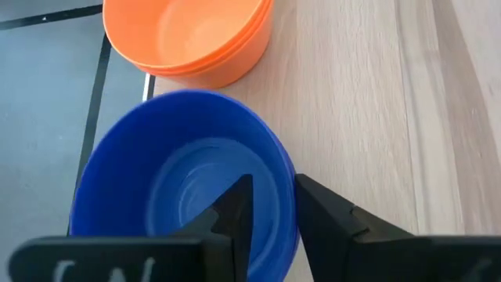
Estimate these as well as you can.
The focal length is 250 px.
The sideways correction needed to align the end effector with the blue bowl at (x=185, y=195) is 5.2 centimeters left.
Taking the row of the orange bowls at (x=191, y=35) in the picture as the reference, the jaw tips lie below it.
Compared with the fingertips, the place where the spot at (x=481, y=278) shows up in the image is lower.
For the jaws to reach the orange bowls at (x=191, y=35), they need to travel 6.2 centimeters left, 6.9 centimeters up and 13.2 centimeters forward.
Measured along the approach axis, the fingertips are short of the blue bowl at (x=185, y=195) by 4.1 centimeters.
